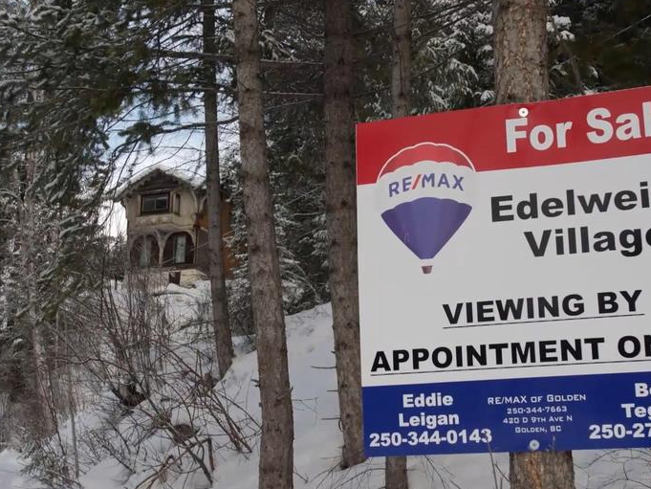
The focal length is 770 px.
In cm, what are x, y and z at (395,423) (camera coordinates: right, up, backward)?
(34, -87, -374)

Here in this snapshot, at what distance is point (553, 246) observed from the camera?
3.62m

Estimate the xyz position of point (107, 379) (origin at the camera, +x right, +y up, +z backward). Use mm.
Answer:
(-3267, -2027, -11806)

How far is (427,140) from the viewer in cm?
382

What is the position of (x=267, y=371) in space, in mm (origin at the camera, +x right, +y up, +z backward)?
(-496, -1088, -6635)

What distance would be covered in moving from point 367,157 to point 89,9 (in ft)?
17.3

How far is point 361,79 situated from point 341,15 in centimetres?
164

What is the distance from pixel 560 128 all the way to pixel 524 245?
1.95 feet

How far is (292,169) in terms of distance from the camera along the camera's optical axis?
39.1 feet

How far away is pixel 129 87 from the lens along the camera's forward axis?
26.0ft

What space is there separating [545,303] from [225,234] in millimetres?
27625

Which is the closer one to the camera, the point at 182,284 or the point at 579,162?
the point at 579,162

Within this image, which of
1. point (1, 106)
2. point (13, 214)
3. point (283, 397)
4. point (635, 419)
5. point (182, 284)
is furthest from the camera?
point (182, 284)

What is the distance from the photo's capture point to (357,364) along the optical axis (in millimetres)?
7961

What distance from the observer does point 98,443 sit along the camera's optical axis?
12.5 meters

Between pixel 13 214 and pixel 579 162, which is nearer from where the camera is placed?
pixel 579 162

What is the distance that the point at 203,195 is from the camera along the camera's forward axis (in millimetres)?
35768

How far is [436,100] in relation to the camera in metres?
11.7

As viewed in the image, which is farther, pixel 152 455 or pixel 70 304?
pixel 70 304

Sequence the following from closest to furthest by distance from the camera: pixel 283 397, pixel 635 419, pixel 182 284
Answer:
pixel 635 419 < pixel 283 397 < pixel 182 284

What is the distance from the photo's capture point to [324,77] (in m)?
8.72

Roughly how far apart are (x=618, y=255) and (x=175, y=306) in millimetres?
19802

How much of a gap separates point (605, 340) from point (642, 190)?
720mm
